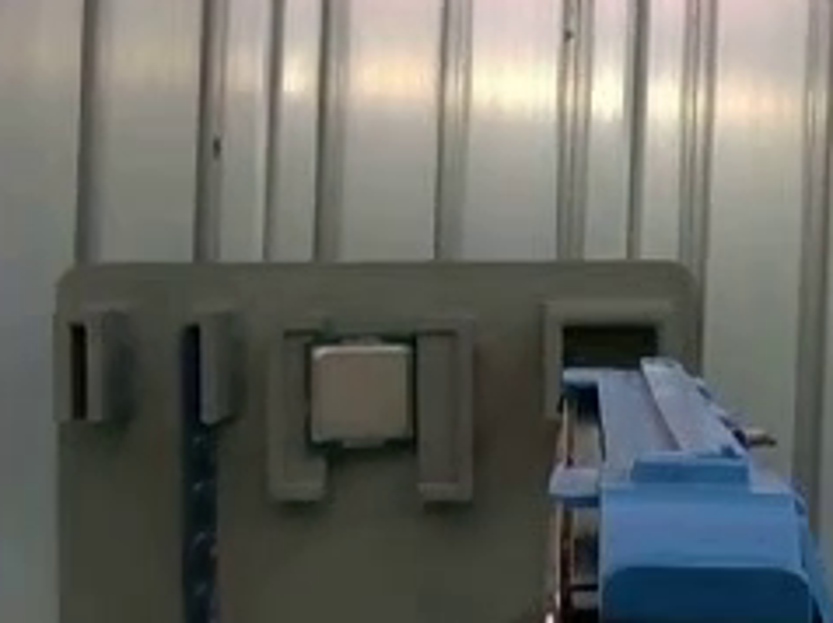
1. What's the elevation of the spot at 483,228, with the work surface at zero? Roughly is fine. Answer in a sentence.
Its height is 0 centimetres.
